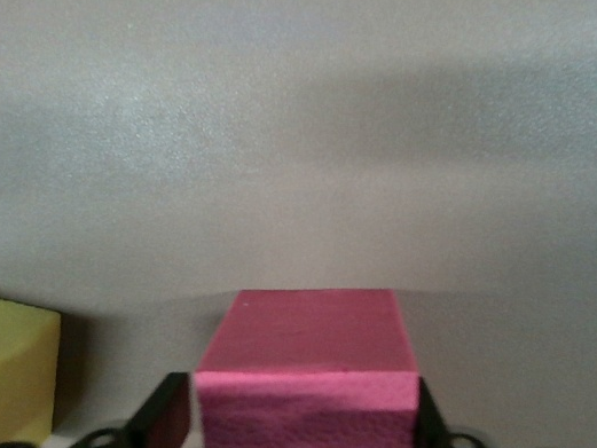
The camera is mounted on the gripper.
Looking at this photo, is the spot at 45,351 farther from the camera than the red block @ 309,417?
yes

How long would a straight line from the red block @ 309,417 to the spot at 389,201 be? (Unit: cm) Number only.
8.1

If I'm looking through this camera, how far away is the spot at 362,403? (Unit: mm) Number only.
119

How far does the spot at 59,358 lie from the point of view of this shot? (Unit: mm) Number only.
194

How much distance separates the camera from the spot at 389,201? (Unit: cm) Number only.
16.4

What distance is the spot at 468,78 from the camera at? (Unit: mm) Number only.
151

